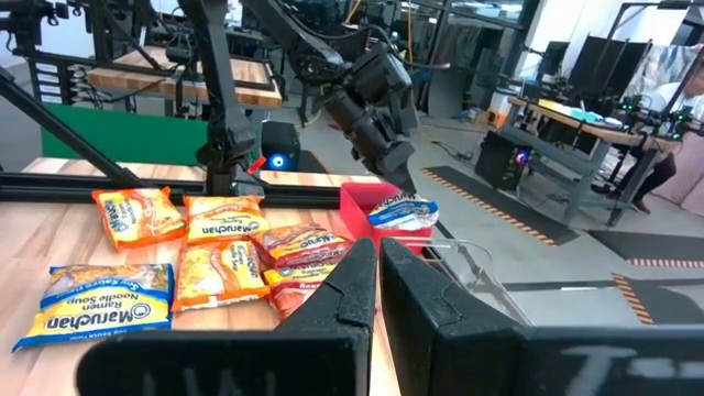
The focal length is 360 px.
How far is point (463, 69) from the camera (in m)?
5.450
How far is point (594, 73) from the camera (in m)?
3.406
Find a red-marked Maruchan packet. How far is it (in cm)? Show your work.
Position in the image: (294, 245)
Edge pixels: (260, 249), (346, 239)
Size in the image = √((346 - 260)² + (249 - 239)²) = 87 px
True size ≈ 13.8 cm
Depth = focal length · true size / size in the image = 360 · 13.8 / 87 = 57.1 cm
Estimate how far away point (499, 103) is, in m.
5.463
